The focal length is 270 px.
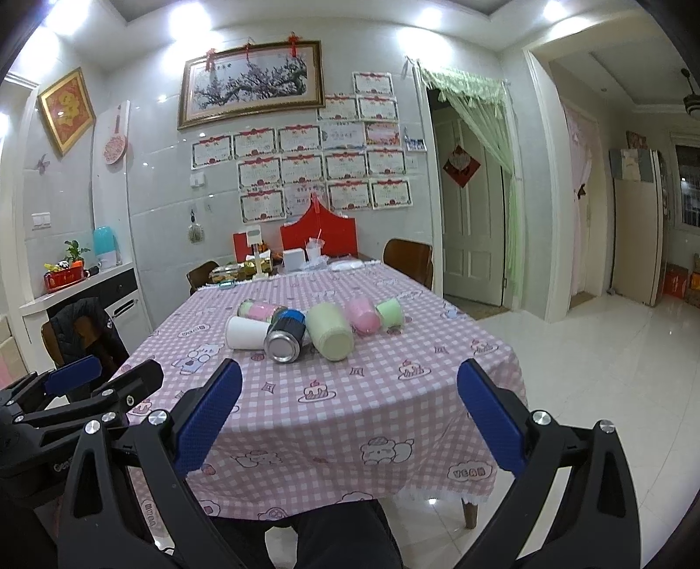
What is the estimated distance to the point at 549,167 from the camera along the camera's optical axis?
61.21 inches

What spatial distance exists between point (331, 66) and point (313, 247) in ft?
4.263

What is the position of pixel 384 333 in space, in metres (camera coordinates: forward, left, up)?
(0.543, -0.074, -0.098)

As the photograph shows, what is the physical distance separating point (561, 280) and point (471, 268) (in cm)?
94.1

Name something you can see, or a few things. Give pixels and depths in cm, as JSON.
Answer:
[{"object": "large green cup", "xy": [329, 331], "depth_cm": 43.6}, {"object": "white cup", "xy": [246, 332], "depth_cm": 49.1}]

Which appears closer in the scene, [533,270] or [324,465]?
[324,465]

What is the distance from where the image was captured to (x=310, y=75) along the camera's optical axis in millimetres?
1357

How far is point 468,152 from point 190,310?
2549mm

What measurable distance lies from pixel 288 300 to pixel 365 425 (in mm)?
553

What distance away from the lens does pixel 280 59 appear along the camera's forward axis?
1.280m

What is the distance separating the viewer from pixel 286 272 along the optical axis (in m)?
1.168

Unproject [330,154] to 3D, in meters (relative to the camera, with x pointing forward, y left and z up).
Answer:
(1.548, 0.110, 0.813)

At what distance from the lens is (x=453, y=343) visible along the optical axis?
0.466 metres

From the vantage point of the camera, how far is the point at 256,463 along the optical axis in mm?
323

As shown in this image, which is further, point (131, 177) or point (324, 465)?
point (131, 177)

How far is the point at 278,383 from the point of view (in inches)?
15.80

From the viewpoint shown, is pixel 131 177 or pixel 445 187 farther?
pixel 445 187

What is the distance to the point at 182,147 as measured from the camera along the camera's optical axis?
1.320 m
